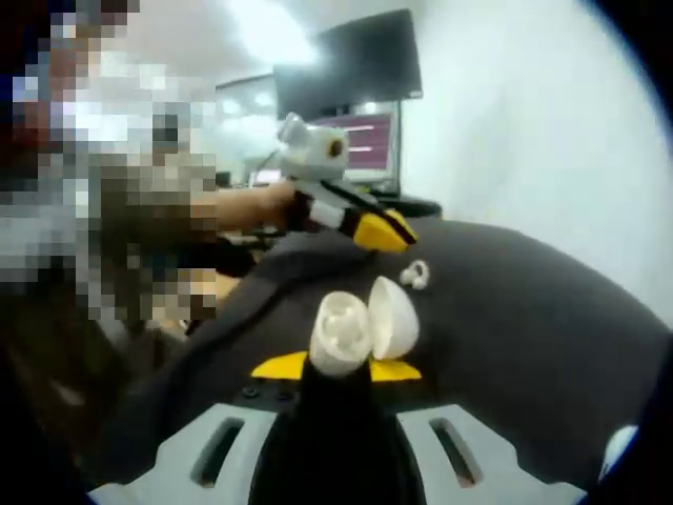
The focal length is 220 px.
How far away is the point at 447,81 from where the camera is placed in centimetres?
88.6

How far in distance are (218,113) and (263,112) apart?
2.199ft

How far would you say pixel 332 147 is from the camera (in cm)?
23.1

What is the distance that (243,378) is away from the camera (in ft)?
0.331

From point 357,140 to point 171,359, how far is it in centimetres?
78.3

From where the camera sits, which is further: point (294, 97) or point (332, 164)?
point (294, 97)

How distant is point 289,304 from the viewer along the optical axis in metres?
0.181

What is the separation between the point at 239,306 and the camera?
0.174 meters

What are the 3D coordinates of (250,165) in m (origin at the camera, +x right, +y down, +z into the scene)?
(-1.041, -1.072, 2.419)

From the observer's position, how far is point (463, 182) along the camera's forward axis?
0.969 m

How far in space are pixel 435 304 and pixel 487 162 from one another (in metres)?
0.896

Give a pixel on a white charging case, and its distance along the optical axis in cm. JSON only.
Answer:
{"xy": [358, 331], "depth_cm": 9.6}

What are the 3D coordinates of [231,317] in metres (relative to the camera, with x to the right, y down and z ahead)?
(-0.083, 0.050, 0.158)

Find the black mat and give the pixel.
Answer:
(526, 337)

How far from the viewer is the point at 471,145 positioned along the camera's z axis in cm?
83.1

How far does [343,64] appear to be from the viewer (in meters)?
0.564

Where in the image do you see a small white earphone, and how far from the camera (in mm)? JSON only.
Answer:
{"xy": [415, 276], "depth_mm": 212}

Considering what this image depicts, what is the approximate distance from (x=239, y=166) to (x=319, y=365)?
9.315 ft

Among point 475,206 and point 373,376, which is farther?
point 475,206

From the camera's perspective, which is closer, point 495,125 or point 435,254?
point 435,254
